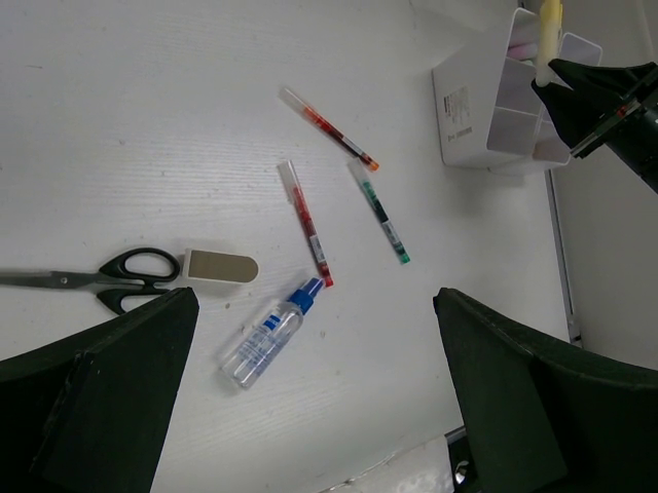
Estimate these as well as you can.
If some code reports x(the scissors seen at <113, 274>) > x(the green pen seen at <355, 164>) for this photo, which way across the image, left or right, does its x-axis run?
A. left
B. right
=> A
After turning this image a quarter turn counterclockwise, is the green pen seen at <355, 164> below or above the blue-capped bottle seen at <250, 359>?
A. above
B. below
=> A
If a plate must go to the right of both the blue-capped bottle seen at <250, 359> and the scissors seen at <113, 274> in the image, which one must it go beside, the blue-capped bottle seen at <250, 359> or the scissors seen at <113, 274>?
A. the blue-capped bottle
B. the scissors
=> A
